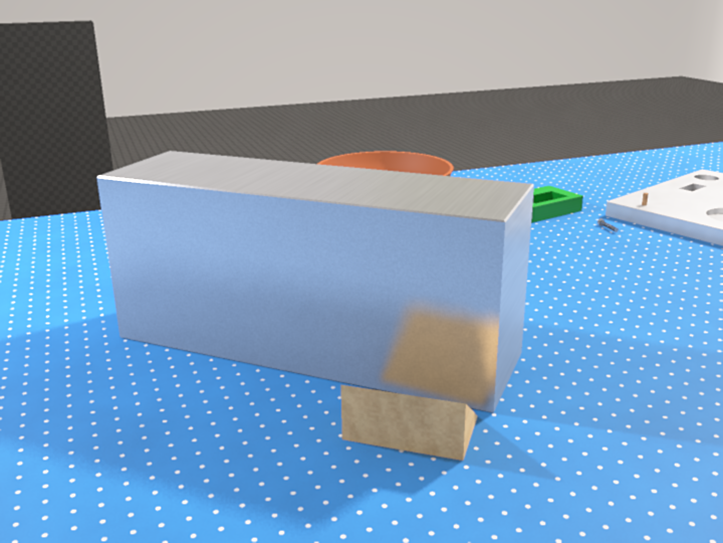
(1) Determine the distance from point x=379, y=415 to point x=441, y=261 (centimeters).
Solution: 8.3
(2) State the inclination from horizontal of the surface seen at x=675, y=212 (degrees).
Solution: 1
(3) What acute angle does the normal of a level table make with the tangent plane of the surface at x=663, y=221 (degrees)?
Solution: 1
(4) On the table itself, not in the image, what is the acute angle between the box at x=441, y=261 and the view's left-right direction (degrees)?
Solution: 23
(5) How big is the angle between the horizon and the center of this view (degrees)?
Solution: 22
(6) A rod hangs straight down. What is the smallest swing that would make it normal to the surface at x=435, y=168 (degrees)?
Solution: 62
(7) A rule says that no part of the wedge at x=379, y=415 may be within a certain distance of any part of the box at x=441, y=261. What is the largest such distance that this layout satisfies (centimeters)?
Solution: 0.5
